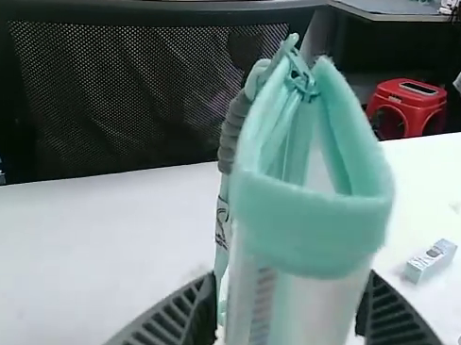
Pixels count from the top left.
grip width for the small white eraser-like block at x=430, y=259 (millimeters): 17
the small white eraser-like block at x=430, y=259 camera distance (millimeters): 309
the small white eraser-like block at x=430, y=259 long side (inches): 1.8
